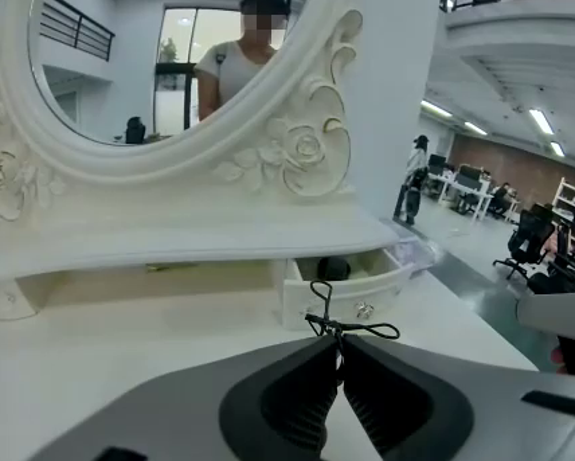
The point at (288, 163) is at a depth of 30.1 centimeters.
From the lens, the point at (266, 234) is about 25.6 centimeters away.
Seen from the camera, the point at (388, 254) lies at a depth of 26.0 centimeters.
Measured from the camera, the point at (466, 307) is 24.7 centimeters away.
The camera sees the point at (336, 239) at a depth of 25.2 centimeters.
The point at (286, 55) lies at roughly 22.6 centimeters from the camera.
